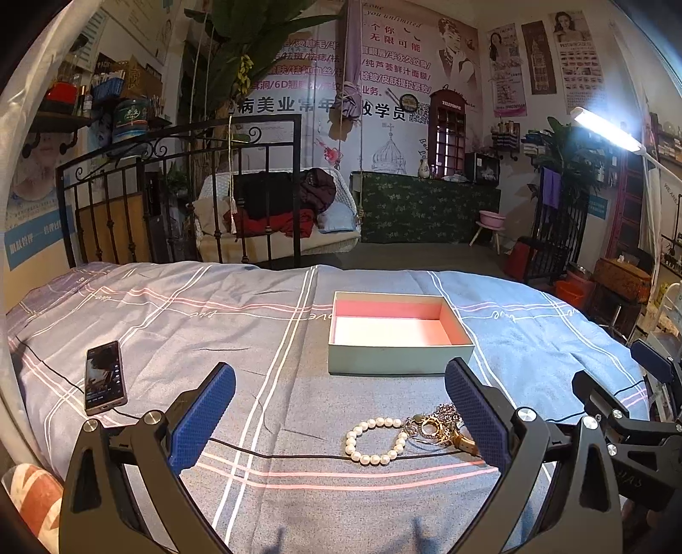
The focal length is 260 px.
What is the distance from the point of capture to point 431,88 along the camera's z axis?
2.467 m

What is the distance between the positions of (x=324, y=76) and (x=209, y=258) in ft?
7.700

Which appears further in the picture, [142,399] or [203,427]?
[142,399]

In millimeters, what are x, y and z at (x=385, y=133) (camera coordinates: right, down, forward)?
(525, -1786, 2637)

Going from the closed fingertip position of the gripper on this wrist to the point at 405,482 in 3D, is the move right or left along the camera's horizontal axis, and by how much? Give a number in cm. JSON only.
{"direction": "right", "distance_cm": 5.9}

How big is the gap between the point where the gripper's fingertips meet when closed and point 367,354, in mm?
202

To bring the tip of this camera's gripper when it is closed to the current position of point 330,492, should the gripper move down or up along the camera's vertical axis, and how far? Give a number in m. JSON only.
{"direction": "down", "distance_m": 0.145}

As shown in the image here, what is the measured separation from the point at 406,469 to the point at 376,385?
127mm

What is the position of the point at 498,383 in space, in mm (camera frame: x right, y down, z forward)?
(224, 137, 304)

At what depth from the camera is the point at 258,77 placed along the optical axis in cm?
187.3

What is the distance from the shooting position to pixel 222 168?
6.728 feet

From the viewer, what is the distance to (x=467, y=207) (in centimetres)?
278.8

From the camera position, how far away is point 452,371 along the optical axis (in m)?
0.099

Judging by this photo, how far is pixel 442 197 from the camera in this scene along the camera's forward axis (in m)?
2.671

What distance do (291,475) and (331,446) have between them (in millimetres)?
52

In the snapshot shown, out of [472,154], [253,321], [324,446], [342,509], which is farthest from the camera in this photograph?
[472,154]

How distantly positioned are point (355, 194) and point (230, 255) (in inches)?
66.79

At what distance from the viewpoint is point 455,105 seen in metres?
2.559

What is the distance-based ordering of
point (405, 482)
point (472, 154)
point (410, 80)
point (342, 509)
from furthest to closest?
point (472, 154) > point (410, 80) > point (405, 482) > point (342, 509)

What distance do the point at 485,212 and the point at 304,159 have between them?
214.4cm

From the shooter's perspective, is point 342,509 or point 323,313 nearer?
point 342,509

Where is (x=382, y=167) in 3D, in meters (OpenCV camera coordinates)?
(0.493, -1.401, 2.805)

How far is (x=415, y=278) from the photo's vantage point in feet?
2.092

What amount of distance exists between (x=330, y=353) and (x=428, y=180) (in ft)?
8.977

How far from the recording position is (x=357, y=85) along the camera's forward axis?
208.5cm

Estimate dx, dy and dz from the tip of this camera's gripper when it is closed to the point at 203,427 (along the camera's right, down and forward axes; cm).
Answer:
(-4.8, 1.4, -5.8)
